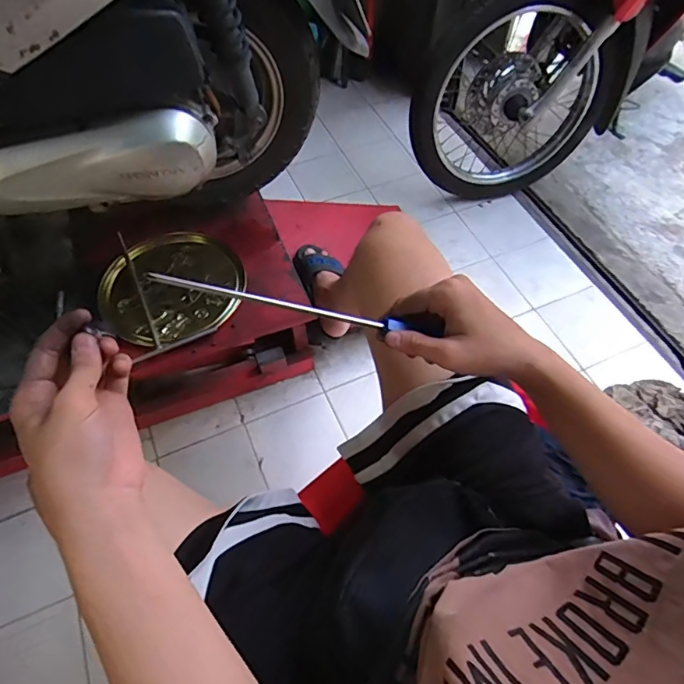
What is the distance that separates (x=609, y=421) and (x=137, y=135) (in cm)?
66.9

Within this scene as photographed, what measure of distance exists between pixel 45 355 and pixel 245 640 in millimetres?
310

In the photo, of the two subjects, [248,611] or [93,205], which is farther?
[93,205]

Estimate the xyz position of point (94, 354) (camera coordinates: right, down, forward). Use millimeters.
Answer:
(-169, 8, 333)

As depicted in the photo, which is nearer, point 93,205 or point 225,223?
point 93,205

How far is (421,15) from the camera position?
1.521 metres

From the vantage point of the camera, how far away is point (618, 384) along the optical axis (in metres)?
1.147

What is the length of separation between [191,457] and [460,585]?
2.671ft

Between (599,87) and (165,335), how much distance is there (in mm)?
1283

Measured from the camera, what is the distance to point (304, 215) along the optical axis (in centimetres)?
126.7

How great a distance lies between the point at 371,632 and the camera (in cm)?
39.6

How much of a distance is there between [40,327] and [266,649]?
0.678 m

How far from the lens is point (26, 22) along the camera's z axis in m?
0.484

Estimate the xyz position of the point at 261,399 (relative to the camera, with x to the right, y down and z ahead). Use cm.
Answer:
(-18.9, 13.5, 114.6)

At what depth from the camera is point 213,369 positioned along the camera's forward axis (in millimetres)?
1143

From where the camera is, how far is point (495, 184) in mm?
1416

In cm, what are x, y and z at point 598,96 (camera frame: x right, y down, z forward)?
(69.5, -66.4, 132.1)

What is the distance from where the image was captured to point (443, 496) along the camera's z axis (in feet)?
1.549

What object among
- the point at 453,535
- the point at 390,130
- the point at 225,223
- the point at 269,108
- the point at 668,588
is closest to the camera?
the point at 668,588

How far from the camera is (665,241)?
1.459 m

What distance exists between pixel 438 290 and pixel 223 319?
55.3 centimetres

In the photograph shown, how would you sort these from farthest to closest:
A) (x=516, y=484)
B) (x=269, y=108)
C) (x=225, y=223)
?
(x=225, y=223)
(x=269, y=108)
(x=516, y=484)

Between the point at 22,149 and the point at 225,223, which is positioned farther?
the point at 225,223
